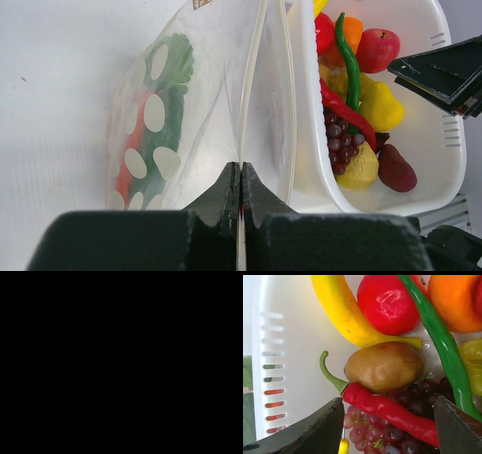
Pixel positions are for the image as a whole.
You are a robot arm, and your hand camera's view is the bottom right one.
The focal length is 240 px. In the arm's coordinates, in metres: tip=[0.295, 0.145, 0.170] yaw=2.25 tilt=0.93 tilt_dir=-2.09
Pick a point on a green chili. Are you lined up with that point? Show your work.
Green chili: pixel (438, 333)
Where the gripper would land if lowered straight down: (437, 386)
Error right in the image ≈ 0.008 m
Error up in the image ≈ 0.051 m
Image right, in the arm's axes = (cos(yaw), sin(yaw)) = (cos(2.25), sin(2.25)) = (-0.628, 0.778)
Image up, in the arm's axes = (-sin(yaw), cos(yaw)) = (-0.778, -0.628)
Move = error right × image right + error up × image up = 0.008 × (-0.628, 0.778) + 0.051 × (-0.778, -0.628) = (-0.045, -0.026) m
Target = tip + move = (0.295, 0.145) + (-0.045, -0.026) = (0.250, 0.119) m
Length of the move = √((-0.045)² + (-0.026)²) = 0.052 m
Lined up (within 0.02 m)? 0.052 ≥ 0.02, so no
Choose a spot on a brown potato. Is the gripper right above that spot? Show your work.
Brown potato: pixel (383, 366)
Where the gripper would land if lowered straight down: (437, 386)
Error right in the image ≈ -0.048 m
Error up in the image ≈ 0.022 m
Image right, in the arm's axes = (cos(yaw), sin(yaw)) = (cos(2.25), sin(2.25)) = (-0.628, 0.778)
Image up, in the arm's axes = (-sin(yaw), cos(yaw)) = (-0.778, -0.628)
Move = error right × image right + error up × image up = -0.048 × (-0.628, 0.778) + 0.022 × (-0.778, -0.628) = (0.013, -0.051) m
Target = tip + move = (0.295, 0.145) + (0.013, -0.051) = (0.308, 0.094) m
Length of the move = √(0.013² + (-0.051)²) = 0.053 m
Lined up (within 0.02 m)? 0.053 ≥ 0.02, so no
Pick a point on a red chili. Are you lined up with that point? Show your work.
Red chili: pixel (388, 410)
Where the gripper would land if lowered straight down: (437, 386)
Error right in the image ≈ -0.039 m
Error up in the image ≈ -0.023 m
Image right, in the arm's axes = (cos(yaw), sin(yaw)) = (cos(2.25), sin(2.25)) = (-0.628, 0.778)
Image up, in the arm's axes = (-sin(yaw), cos(yaw)) = (-0.778, -0.628)
Move = error right × image right + error up × image up = -0.039 × (-0.628, 0.778) + (-0.023) × (-0.778, -0.628) = (0.042, -0.016) m
Target = tip + move = (0.295, 0.145) + (0.042, -0.016) = (0.337, 0.129) m
Length of the move = √(0.042² + (-0.016)²) = 0.045 m
Lined up (within 0.02 m)? 0.045 ≥ 0.02, so no
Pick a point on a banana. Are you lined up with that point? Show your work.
Banana: pixel (335, 292)
Where the gripper would land if lowered straight down: (437, 386)
Error right in the image ≈ -0.087 m
Error up in the image ≈ 0.095 m
Image right, in the arm's axes = (cos(yaw), sin(yaw)) = (cos(2.25), sin(2.25)) = (-0.628, 0.778)
Image up, in the arm's axes = (-sin(yaw), cos(yaw)) = (-0.778, -0.628)
Move = error right × image right + error up × image up = -0.087 × (-0.628, 0.778) + 0.095 × (-0.778, -0.628) = (-0.019, -0.127) m
Target = tip + move = (0.295, 0.145) + (-0.019, -0.127) = (0.276, 0.018) m
Length of the move = √((-0.019)² + (-0.127)²) = 0.128 m
Lined up (within 0.02 m)? 0.128 ≥ 0.02, so no
